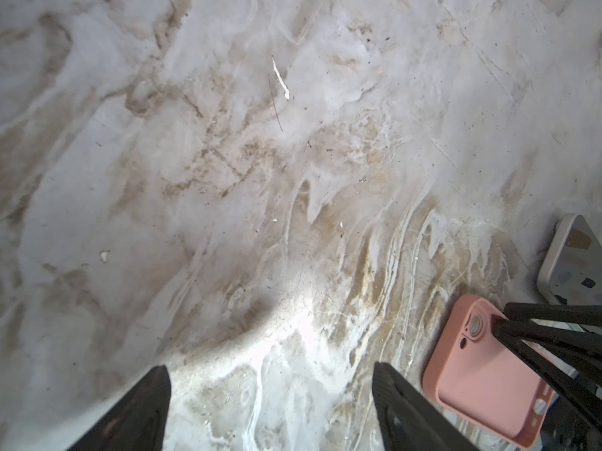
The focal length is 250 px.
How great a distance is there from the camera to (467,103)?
0.191 metres

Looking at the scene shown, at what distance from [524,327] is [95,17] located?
0.955ft

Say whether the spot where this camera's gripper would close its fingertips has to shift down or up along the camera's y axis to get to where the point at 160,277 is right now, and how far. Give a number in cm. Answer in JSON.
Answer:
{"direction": "up", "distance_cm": 3.4}

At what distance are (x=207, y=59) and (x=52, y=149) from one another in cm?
7.1

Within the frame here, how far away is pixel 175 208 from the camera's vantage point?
10.7cm

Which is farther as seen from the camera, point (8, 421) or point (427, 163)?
point (427, 163)

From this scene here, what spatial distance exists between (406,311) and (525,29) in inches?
8.53

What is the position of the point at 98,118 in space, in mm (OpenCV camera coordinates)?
(-80, -40, 94)

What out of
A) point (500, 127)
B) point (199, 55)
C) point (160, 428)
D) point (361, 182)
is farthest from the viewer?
point (500, 127)

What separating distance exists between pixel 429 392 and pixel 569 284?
6.38 inches

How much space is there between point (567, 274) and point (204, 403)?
0.976ft

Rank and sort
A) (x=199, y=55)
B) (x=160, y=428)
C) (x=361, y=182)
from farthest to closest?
(x=361, y=182), (x=199, y=55), (x=160, y=428)

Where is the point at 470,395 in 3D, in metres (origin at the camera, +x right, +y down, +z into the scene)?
(0.129, 0.123, 0.207)

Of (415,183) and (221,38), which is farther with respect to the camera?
(415,183)

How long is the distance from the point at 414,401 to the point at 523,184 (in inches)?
8.66

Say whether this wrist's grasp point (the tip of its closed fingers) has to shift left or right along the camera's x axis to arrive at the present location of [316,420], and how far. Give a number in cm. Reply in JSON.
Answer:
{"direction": "right", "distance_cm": 2.0}

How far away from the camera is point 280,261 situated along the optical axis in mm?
131

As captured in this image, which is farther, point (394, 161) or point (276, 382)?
point (394, 161)

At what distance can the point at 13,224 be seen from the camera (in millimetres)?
82

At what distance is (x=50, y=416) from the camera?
0.286 feet

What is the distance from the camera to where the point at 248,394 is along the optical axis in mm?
125

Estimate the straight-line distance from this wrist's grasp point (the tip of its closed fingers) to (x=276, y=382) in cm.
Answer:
4.7

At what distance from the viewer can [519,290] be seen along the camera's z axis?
0.752 feet

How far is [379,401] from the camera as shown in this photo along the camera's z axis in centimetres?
9.1

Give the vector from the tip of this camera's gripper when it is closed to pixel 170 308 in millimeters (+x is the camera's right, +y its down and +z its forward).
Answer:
(-47, -20, 16)

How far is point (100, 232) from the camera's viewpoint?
0.310 ft

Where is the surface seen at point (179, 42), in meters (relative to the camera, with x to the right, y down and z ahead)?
(-0.053, -0.073, 0.107)
